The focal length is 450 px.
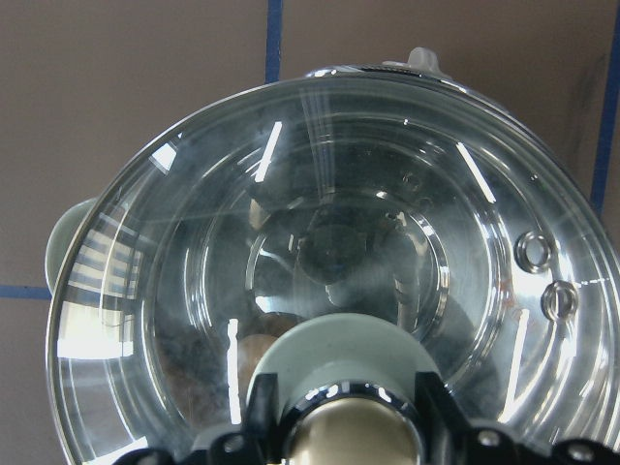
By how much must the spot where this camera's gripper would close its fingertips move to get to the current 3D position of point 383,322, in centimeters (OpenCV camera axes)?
(1.3, -2.7, 0.2)

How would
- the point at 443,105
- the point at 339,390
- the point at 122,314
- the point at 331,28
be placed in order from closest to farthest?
the point at 339,390, the point at 443,105, the point at 122,314, the point at 331,28

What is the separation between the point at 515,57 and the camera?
12.34 inches

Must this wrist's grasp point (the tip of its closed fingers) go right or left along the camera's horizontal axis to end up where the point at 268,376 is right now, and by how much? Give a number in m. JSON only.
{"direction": "left", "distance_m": 0.027}

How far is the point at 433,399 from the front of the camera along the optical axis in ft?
0.44

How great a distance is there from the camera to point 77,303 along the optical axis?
7.51 inches

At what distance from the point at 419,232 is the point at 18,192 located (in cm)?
29.3

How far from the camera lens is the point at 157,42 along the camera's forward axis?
0.32 metres

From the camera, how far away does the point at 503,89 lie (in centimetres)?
31.7

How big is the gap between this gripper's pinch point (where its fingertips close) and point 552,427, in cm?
11.3

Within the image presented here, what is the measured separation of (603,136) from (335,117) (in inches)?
8.89

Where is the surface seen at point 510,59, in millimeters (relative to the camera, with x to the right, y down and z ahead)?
(136, -119, 314)

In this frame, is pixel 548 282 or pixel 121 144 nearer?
pixel 548 282

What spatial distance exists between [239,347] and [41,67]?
0.804 feet

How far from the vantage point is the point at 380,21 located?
1.022 feet

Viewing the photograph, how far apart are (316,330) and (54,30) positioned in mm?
301

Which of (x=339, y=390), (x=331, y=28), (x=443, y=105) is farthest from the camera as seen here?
(x=331, y=28)

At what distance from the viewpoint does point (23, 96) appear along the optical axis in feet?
1.06

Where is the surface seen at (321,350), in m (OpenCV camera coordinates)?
(0.002, 0.041, 0.152)

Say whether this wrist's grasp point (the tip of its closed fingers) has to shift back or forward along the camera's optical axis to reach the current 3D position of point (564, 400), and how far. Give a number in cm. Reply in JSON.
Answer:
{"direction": "forward", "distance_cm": 4.7}

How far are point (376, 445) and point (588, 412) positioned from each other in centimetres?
12.8

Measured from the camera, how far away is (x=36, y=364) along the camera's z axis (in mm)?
355

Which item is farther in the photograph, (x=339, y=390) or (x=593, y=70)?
(x=593, y=70)

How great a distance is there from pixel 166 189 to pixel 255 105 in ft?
0.18

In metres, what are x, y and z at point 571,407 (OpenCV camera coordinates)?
(0.117, 0.081, 0.204)

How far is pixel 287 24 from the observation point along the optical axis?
31.3cm

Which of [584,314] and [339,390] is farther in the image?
[584,314]
